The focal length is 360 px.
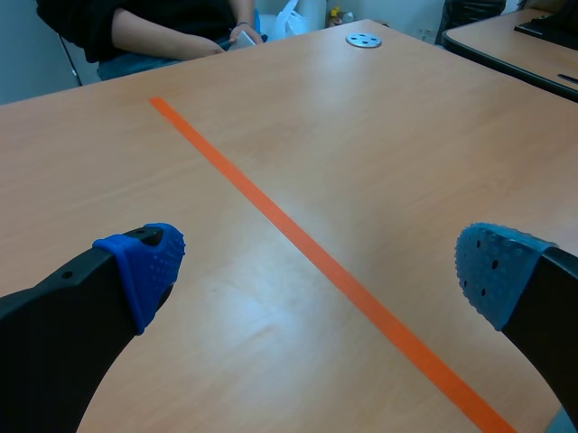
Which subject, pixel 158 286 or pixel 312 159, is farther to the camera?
pixel 312 159

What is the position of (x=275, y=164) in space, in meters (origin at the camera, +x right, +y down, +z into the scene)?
(-0.019, -0.071, 0.428)

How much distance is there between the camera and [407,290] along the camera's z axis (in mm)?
321

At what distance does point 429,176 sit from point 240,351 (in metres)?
0.30

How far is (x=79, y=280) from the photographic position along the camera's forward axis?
0.07m

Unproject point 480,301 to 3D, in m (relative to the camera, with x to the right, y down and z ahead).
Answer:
(0.055, 0.023, 0.103)

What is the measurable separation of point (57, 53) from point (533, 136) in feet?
3.73

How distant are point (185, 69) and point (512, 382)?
23.25 inches

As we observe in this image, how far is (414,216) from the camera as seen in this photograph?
0.39 meters

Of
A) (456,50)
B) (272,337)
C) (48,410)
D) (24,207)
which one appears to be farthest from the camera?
(456,50)

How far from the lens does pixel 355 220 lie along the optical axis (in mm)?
374

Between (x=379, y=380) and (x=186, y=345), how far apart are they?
150 mm

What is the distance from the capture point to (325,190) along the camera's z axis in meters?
0.40

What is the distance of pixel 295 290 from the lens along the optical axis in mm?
314

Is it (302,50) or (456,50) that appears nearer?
(302,50)

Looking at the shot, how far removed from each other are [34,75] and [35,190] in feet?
2.59

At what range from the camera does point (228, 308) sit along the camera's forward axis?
298 millimetres

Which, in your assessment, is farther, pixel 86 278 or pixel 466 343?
pixel 466 343

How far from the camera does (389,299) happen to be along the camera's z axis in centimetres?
31.4

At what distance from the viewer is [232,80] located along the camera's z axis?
55.6cm

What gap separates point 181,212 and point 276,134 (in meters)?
0.17

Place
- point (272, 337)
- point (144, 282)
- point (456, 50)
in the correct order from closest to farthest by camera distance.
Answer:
point (144, 282), point (272, 337), point (456, 50)

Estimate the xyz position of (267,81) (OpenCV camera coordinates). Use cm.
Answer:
(-3.8, -22.5, 56.1)
